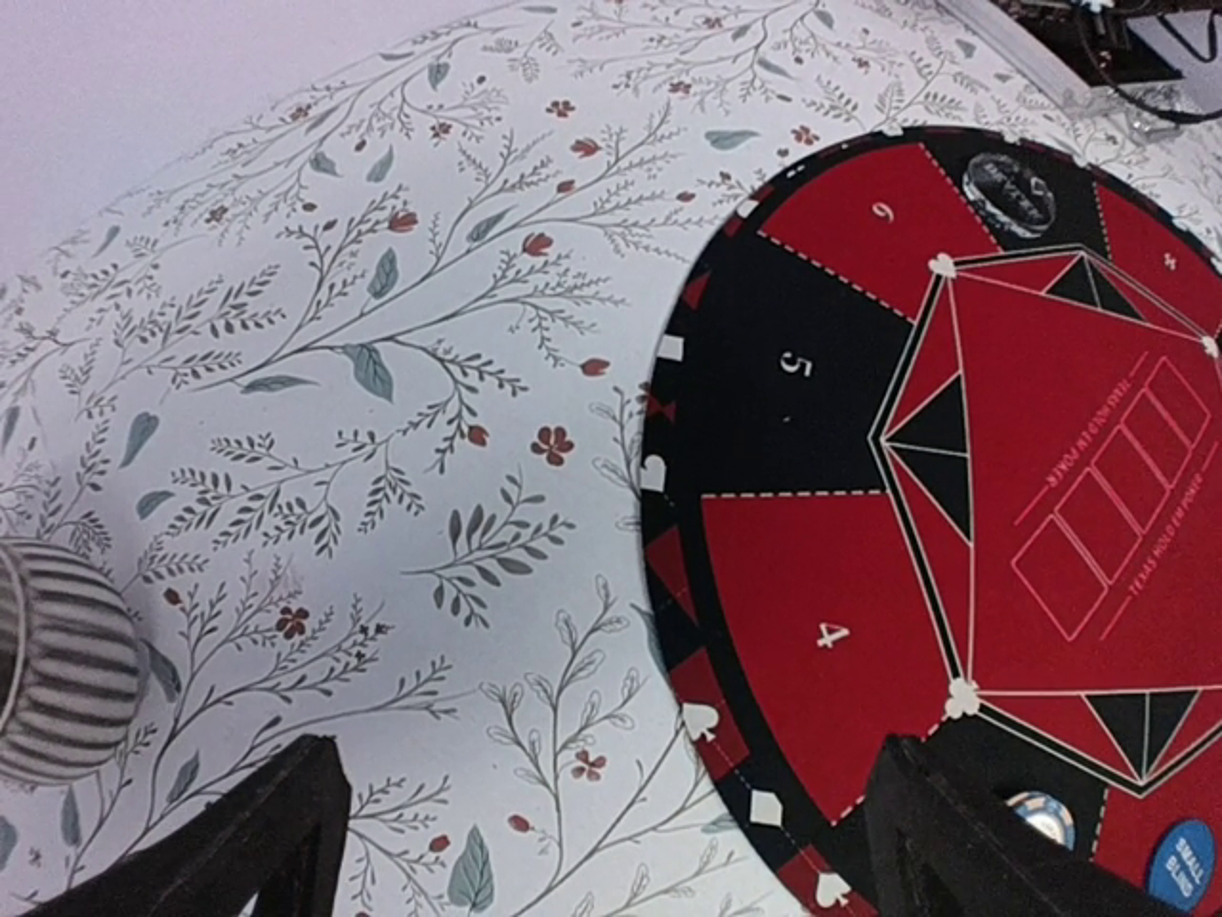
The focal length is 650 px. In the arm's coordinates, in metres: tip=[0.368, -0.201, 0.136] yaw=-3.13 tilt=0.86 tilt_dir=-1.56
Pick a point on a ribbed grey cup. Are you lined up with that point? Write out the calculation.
Ribbed grey cup: at (69, 658)
Going straight down, the gripper lands at: (608, 745)
Error right in the picture ≈ -0.190 m
Error up in the picture ≈ 0.011 m
Picture right, in the arm's axes = (cos(yaw), sin(yaw)) = (cos(-3.13), sin(-3.13)) = (-1.000, -0.012)
Picture up, in the arm's axes = (-sin(yaw), cos(yaw)) = (0.012, -1.000)
Move = error right × picture right + error up × picture up = -0.190 × (-1.000, -0.012) + 0.011 × (0.012, -1.000) = (0.190, -0.009) m
Goal = tip + move = (0.368, -0.201) + (0.190, -0.009) = (0.558, -0.210) m
Length of the move = √(0.190² + (-0.009)²) = 0.190 m
Lined up (within 0.02 m)? 0.190 ≥ 0.02, so no
